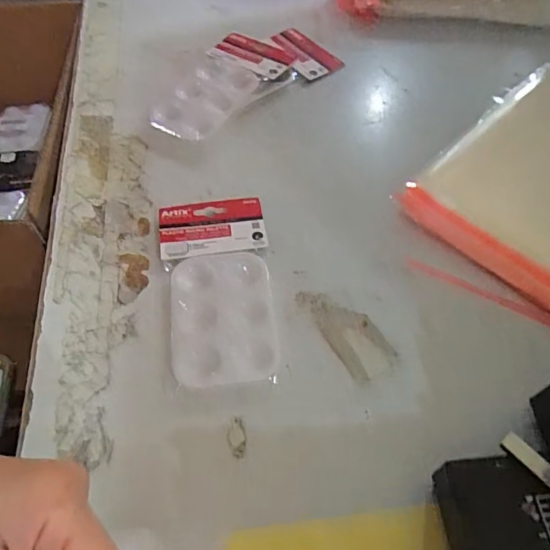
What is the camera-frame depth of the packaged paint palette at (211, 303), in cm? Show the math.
Edge pixels: (206, 201), (225, 385)
Physical size across the line of sight: about 16.6 cm
Apparent size = sqrt((225 - 206)^2 + (385 - 201)^2) = 185 px
Focal length: about 470 px
Depth = focal length * physical size / apparent size = 470 * 16.6 / 185 = 42.2 cm
